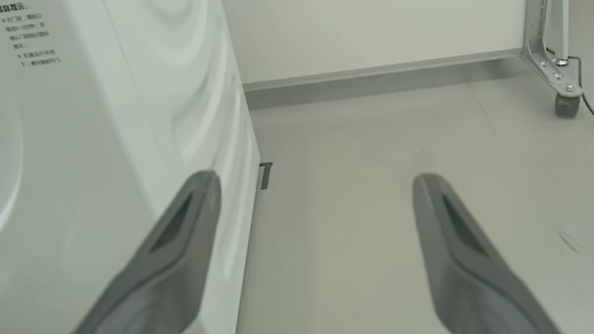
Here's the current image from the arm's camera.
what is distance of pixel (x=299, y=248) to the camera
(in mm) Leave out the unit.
776
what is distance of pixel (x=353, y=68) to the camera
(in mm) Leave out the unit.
1052
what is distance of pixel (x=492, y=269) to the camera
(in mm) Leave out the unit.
86
